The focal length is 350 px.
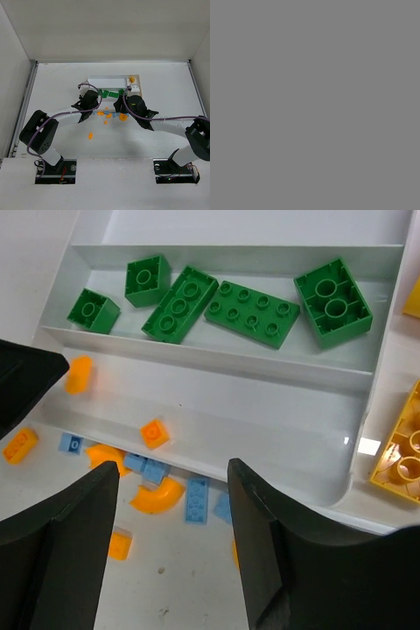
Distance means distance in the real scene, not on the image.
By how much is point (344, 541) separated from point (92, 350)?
0.945 feet

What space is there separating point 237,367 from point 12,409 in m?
0.15

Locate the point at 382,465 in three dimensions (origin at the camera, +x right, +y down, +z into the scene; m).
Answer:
(0.097, 0.026, 0.201)

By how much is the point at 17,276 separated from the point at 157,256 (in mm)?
193

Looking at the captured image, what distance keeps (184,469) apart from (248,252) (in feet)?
0.54

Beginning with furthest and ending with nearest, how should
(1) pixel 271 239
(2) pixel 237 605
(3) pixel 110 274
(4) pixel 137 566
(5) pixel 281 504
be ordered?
(3) pixel 110 274 → (1) pixel 271 239 → (4) pixel 137 566 → (2) pixel 237 605 → (5) pixel 281 504

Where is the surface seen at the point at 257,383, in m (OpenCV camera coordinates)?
(0.033, -0.026, 0.250)

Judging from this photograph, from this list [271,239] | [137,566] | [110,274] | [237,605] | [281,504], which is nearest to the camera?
[281,504]

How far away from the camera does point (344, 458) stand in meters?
0.22

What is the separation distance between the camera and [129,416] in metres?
0.28

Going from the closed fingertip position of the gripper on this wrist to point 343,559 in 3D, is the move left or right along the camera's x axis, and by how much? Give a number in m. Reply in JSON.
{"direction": "right", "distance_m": 0.033}

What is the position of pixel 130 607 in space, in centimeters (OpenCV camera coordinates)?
(-5.8, 13.6, 24.5)

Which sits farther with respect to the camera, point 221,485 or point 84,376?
point 84,376

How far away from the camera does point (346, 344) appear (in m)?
0.24

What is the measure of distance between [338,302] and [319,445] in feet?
0.30

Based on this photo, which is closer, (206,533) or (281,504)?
(281,504)

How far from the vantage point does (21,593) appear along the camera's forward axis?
0.06 m

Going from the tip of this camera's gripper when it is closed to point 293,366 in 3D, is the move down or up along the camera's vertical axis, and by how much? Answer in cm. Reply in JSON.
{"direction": "up", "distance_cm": 5.4}

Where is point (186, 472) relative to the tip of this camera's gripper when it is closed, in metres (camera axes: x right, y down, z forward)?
(-0.001, 0.018, 0.107)

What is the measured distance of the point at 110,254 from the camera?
30.1cm

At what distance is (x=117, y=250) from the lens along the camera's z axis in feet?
0.96

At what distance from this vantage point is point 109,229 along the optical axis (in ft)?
1.09

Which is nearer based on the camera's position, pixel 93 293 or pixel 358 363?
pixel 358 363

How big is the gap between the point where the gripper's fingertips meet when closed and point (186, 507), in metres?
0.11

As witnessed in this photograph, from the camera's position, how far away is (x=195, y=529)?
0.24 metres

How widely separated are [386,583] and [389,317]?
0.19 meters

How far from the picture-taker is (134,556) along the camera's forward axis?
9.95 inches
